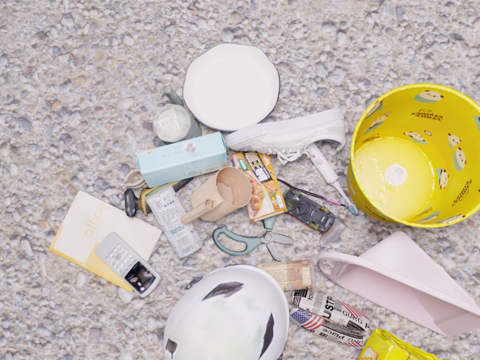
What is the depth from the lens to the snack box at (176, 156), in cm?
92.3
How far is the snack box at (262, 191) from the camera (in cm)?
94.3
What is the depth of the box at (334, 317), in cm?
90.0
